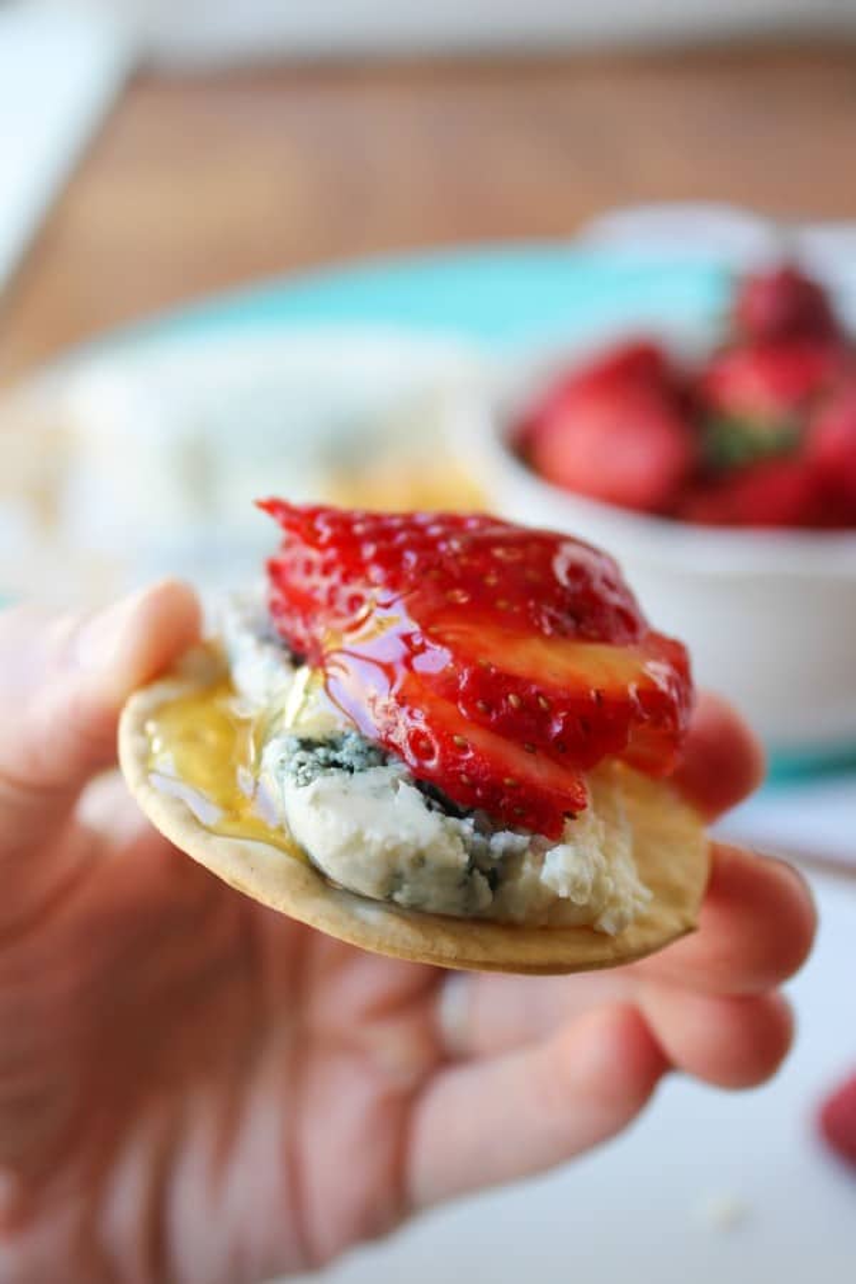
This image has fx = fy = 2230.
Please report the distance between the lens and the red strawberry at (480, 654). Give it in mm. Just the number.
232
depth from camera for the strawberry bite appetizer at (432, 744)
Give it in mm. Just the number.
227
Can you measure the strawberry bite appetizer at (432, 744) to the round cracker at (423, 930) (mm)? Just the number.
19
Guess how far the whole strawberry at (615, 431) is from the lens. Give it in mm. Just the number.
438
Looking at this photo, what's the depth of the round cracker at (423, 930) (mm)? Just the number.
222
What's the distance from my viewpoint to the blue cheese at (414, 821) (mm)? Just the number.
224
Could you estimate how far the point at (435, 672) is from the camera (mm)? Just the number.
230
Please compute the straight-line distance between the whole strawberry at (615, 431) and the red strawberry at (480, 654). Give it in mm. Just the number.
213
